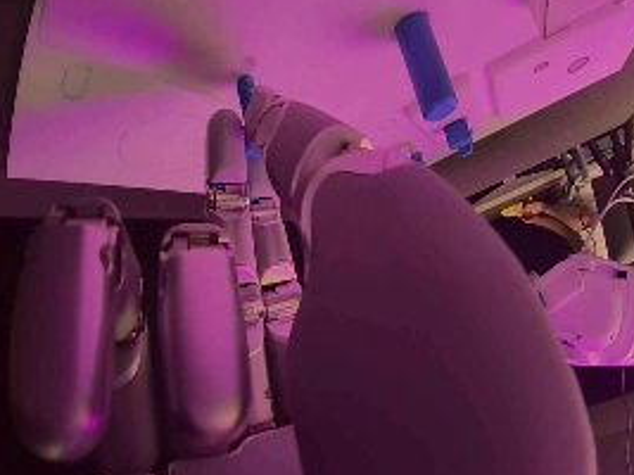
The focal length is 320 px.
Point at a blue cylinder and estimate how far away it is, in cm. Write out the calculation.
Position in the image: (435, 98)
Opposite edges: (409, 16), (443, 117)
Apparent size = √((443 − 409)² + (117 − 16)²) = 107 px
Physical size ≈ 4.0 cm
Depth = focal length × physical size ÷ apparent size = 320 × 4.0 ÷ 107 = 12.0 cm
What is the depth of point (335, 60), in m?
0.159
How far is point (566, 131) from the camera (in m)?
0.457
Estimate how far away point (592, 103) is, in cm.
35.9
